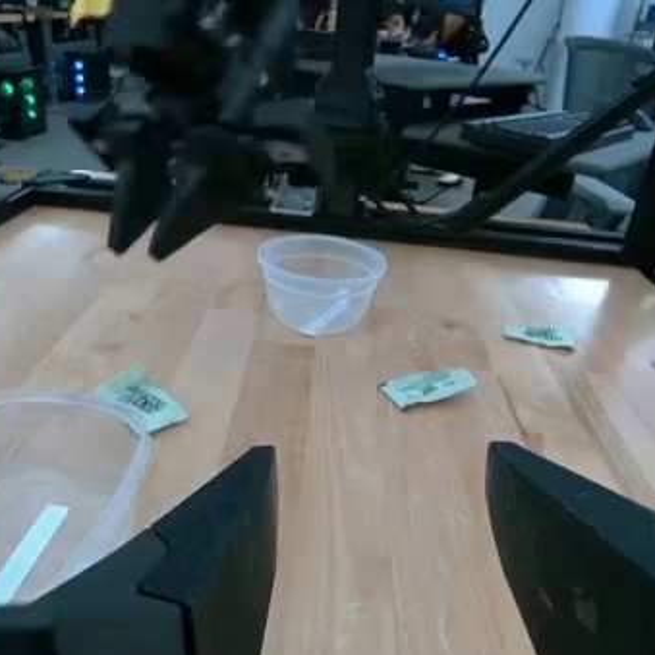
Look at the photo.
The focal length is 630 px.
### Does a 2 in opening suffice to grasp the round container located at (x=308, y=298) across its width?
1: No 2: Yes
1

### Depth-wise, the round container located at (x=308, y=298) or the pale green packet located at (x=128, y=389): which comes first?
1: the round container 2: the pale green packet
2

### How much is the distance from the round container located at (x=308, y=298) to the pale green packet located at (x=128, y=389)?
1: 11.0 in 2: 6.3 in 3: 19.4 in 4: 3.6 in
2

